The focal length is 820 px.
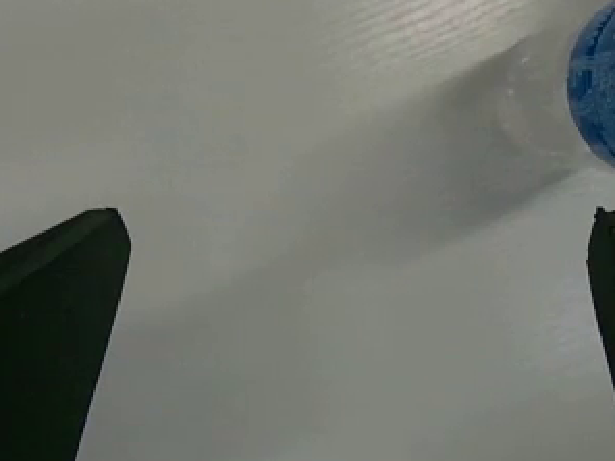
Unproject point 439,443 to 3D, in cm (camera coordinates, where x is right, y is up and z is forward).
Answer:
(6.1, -9.6, 37.9)

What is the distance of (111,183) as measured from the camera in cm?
36.0

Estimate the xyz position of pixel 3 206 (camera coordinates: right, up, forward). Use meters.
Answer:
(-0.128, 0.011, 0.360)

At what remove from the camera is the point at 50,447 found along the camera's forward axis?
127 millimetres

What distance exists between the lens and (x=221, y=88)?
1.167 ft

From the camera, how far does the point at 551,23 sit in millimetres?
356

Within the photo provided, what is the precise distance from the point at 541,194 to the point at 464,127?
0.154 feet

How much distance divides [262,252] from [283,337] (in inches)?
1.53

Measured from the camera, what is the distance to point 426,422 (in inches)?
14.85

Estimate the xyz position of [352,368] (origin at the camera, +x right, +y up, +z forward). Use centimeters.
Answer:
(2.1, -6.1, 37.3)

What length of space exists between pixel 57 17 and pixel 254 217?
0.120 metres

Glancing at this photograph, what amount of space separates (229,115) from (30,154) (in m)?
0.086

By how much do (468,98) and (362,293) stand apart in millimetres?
100

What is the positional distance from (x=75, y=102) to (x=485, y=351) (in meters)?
0.212

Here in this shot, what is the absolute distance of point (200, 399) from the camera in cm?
37.3

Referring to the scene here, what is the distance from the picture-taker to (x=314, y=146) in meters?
0.360

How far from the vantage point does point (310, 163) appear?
36.1 centimetres

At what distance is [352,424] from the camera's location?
0.376 metres
